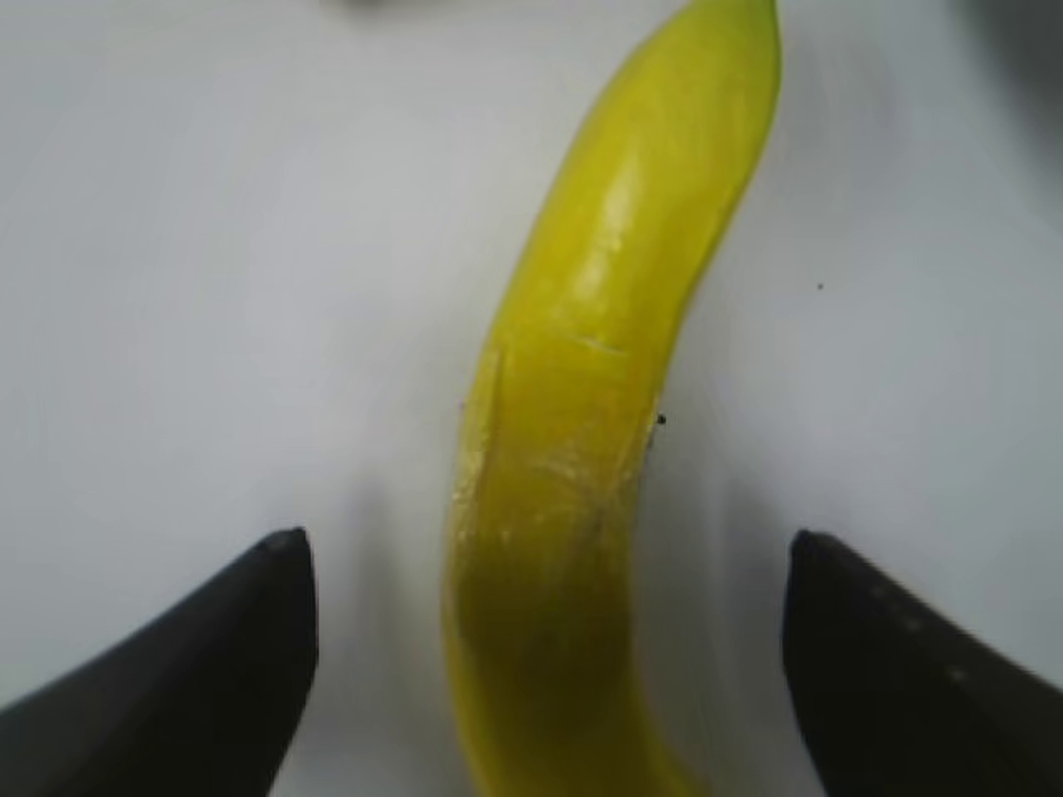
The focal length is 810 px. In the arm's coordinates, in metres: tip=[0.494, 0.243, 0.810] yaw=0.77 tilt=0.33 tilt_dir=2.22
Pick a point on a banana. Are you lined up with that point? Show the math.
Banana: pixel (598, 434)
Where the gripper would land: (544, 562)
Offset right in the image ≈ 0.010 m
Offset up in the image ≈ 0.021 m
Image right, in the arm's axes = (cos(yaw), sin(yaw)) = (cos(0.77), sin(0.77)) = (0.718, 0.696)
Image up, in the arm's axes = (-sin(yaw), cos(yaw)) = (-0.696, 0.718)
Move = offset right × image right + offset up × image up = 0.010 × (0.718, 0.696) + 0.021 × (-0.696, 0.718) = (-0.007, 0.022) m
Target = tip + move = (0.494, 0.243) + (-0.007, 0.022) = (0.487, 0.265) m
Distance to move = √((-0.007)² + 0.022²) = 0.023 m
Lined up (within 0.02 m)? 0.023 ≥ 0.02, so no
